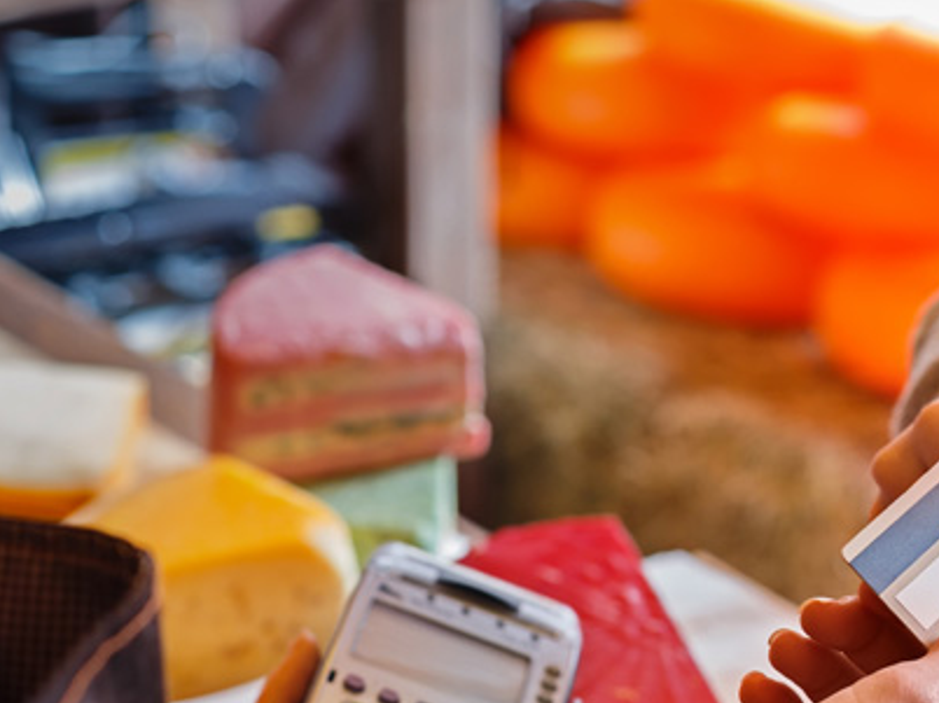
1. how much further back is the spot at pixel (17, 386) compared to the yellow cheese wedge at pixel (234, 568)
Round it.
0.2 m
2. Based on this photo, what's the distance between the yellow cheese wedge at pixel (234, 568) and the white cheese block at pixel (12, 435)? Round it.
0.2 m
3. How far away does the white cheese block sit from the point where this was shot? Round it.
1.4 m
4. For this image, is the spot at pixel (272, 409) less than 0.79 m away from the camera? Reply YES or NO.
NO
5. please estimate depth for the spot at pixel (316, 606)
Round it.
1.3 m
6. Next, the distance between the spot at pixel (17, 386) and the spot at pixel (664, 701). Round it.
0.5 m
